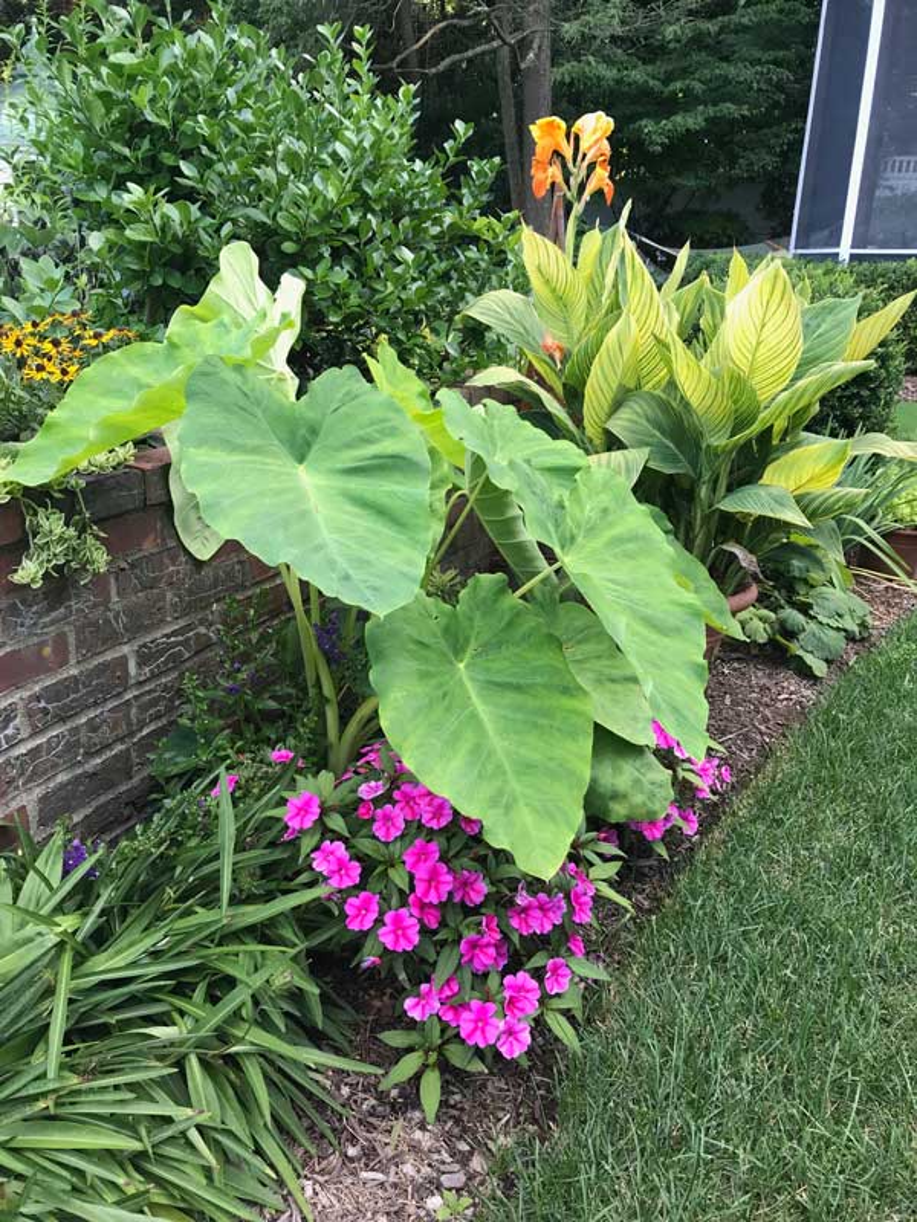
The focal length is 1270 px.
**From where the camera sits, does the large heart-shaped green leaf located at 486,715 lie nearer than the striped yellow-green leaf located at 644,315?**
yep

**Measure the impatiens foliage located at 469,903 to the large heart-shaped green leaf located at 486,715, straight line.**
0.3 m

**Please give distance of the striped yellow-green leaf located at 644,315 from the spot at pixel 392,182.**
0.6 m

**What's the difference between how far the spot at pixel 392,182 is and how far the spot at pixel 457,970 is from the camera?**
0.8 m

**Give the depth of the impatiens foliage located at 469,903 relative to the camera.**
1.7 m

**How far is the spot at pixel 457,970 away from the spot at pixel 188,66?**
1.7 m

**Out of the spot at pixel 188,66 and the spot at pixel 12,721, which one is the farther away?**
the spot at pixel 188,66

